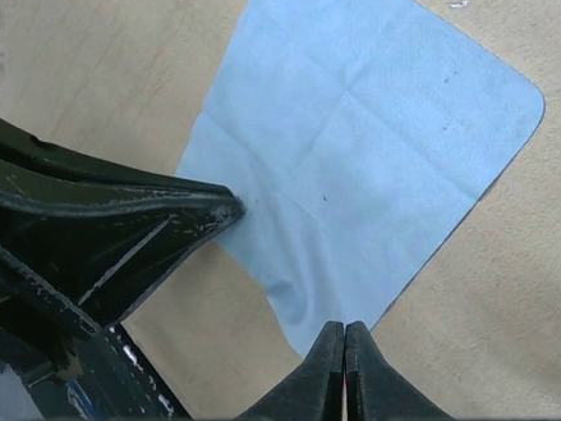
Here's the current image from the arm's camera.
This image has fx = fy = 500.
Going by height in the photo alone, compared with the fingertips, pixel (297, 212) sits higher.
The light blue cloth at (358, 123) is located 9.2 cm from the end effector's fingertips.
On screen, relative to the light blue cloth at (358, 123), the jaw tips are lower.
